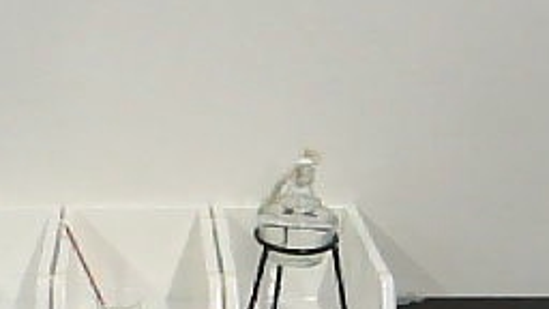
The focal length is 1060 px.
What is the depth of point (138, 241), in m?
1.13
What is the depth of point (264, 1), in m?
1.04
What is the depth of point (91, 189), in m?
1.12
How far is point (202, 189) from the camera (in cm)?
112.2
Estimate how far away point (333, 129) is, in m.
1.09
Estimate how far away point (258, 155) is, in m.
1.10
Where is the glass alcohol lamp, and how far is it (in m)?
(297, 228), 1.016 m
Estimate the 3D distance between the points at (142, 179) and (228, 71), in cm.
14.4
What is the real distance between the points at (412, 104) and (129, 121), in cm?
29.1
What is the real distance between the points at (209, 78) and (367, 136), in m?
0.18
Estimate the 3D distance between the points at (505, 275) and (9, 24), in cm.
59.7
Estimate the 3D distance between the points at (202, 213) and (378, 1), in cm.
27.7
